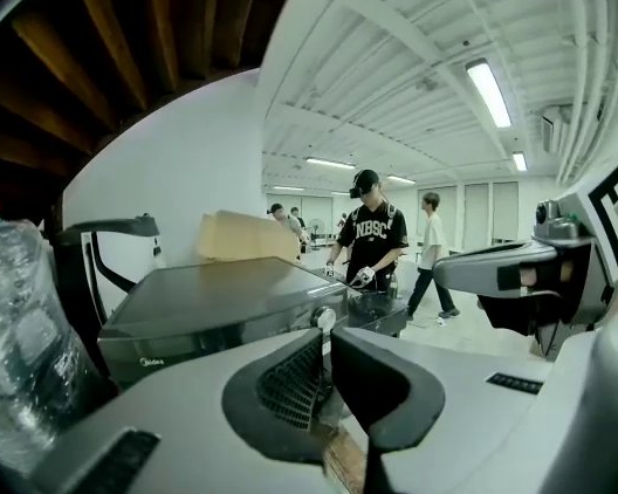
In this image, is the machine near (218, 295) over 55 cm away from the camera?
no

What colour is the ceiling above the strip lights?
White

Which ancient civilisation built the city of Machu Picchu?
The Inca built Machu Picchu in the 15th century.

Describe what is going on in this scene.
A wide, fisheye view shows the dark jaws of a gripper in front of a large dark appliance in a bright white room. Behind the appliance, someone wearing a cap, a headset and gloves looks down at their hands. Other people are standing or walking further back.

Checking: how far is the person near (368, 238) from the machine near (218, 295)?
108 cm

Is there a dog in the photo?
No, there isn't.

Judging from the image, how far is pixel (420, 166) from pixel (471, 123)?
212 cm

